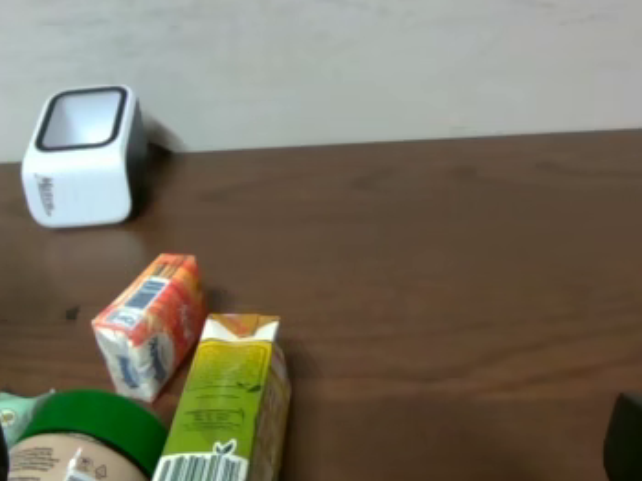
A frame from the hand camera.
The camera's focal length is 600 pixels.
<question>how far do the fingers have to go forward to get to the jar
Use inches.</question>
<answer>3.8</answer>
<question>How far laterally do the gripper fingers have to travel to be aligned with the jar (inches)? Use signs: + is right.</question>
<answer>-3.1</answer>
